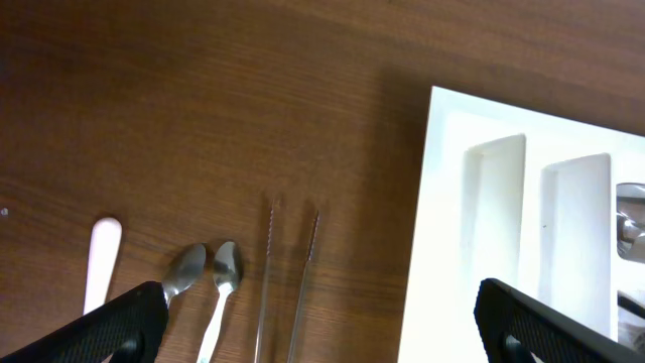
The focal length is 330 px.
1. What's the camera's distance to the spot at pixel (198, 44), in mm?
319 millimetres
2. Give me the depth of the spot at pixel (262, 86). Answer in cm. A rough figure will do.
32 centimetres
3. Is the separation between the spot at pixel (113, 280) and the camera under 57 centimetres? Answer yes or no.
yes
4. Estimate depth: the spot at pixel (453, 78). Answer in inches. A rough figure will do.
14 inches
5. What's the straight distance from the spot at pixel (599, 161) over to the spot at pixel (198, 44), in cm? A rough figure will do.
39 centimetres
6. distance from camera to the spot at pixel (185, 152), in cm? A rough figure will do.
30 centimetres
